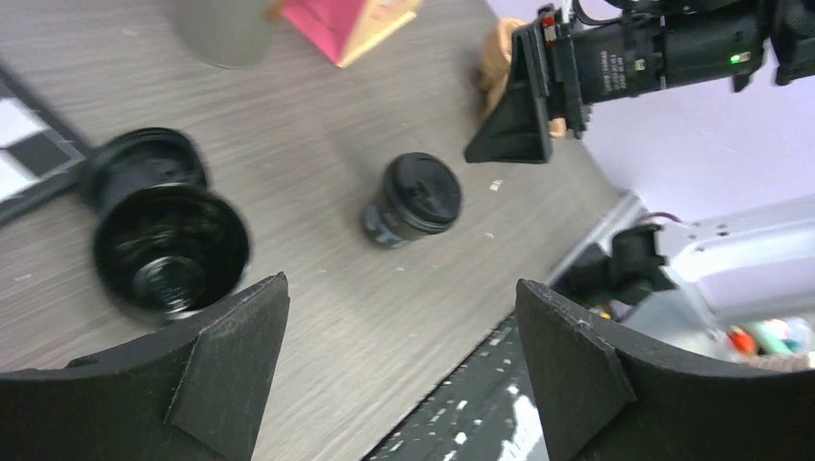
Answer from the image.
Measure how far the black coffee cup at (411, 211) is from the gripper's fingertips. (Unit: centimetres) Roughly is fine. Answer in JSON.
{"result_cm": 24}

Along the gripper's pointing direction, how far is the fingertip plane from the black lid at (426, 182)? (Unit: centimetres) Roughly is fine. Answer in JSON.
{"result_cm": 22}

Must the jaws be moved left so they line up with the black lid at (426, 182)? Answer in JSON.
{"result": false}

